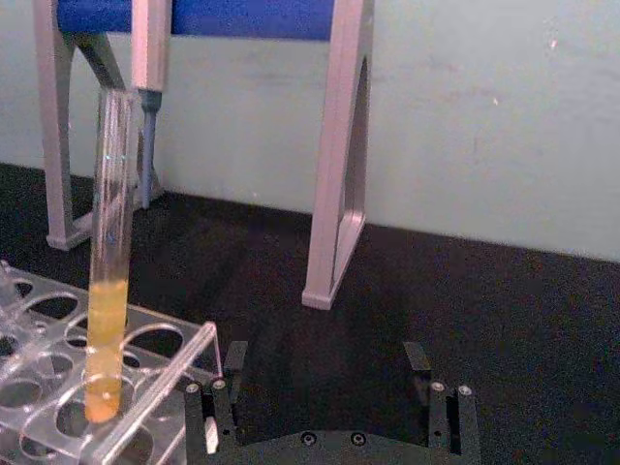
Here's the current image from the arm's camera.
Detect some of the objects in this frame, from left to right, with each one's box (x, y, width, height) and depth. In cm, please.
pipette stand: [33, 0, 341, 310]; 34.0 cm
test tube with yellow liquid: [85, 88, 53, 335]; 16.9 cm
pipette: [131, 0, 40, 209]; 28.5 cm

